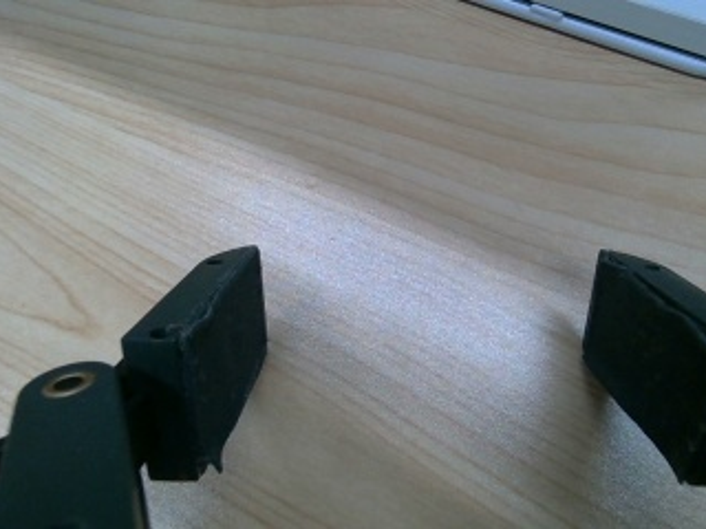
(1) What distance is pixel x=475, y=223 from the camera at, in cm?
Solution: I'd estimate 11.9 centimeters.
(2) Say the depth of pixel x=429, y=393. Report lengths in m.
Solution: 0.100 meters.
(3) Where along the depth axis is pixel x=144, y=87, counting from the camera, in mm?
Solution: 147 millimeters from the camera.
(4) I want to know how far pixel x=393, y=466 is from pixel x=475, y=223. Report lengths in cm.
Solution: About 6.0 centimeters apart.
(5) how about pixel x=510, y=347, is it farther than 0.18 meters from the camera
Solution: no
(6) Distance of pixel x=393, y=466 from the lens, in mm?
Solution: Estimated at 94 millimeters.
